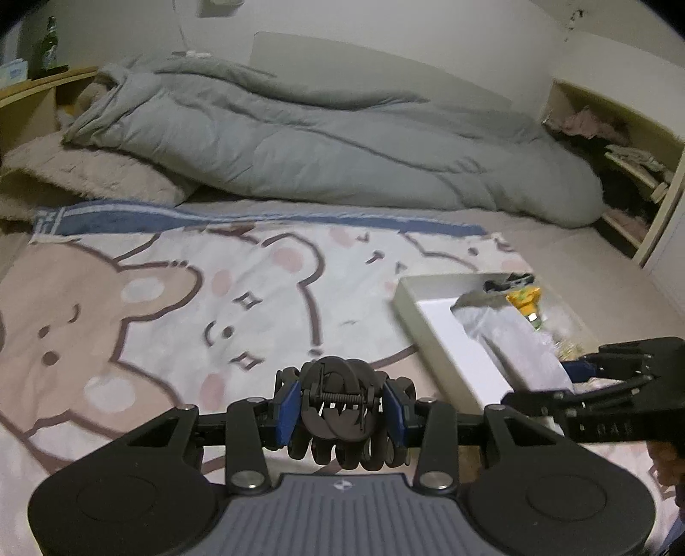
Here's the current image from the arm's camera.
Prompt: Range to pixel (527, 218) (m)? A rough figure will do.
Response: 0.93 m

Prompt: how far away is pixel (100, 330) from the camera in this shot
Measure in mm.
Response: 311 mm

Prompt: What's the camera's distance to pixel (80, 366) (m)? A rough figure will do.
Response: 0.26 m

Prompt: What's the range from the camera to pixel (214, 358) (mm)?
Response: 337 mm

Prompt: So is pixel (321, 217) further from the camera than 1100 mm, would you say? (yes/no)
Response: no

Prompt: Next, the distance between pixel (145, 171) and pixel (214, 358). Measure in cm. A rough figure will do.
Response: 42 cm

